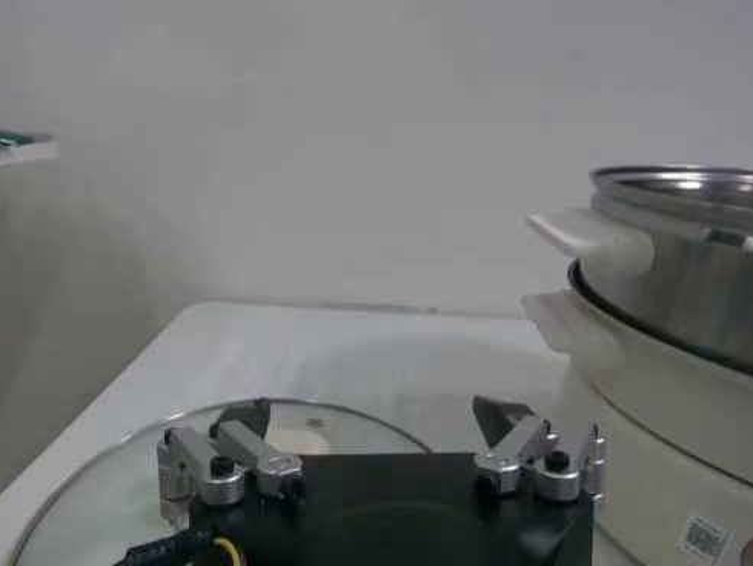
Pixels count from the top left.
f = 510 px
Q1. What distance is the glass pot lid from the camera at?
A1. ~33.9 centimeters.

